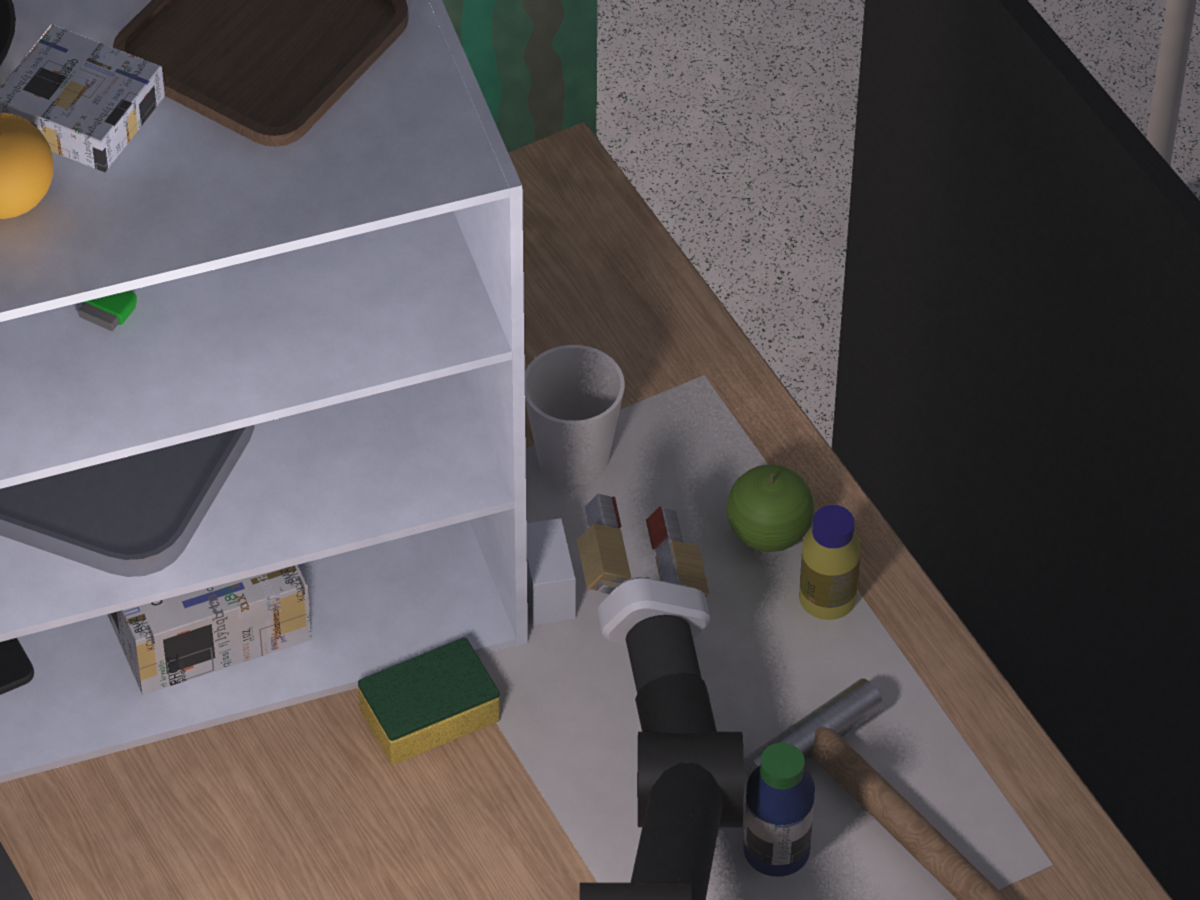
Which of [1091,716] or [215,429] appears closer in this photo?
[215,429]

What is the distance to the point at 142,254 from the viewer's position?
281.0 cm

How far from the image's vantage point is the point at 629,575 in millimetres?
3131

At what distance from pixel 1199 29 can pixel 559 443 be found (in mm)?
1566

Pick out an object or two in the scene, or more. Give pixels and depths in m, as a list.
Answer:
- plug [109, 309]: 2.981 m
- box [83, 95]: 2.855 m

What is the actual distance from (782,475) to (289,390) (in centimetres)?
46.4

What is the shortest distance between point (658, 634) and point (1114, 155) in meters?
0.560

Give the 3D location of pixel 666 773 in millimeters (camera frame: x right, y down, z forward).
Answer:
(45, 221, 3028)

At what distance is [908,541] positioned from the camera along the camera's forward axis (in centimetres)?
404.7

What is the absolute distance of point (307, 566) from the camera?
327.0cm

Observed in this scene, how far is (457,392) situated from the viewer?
3.163 m

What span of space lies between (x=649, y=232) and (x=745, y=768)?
0.520 metres

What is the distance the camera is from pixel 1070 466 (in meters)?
3.659

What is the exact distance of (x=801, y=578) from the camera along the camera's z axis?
324.0 centimetres

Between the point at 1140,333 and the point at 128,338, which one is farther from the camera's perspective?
the point at 1140,333

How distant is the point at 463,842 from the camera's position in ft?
10.269

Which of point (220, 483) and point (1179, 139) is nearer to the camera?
point (220, 483)

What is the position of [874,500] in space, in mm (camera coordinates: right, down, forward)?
(253, 46, 4083)
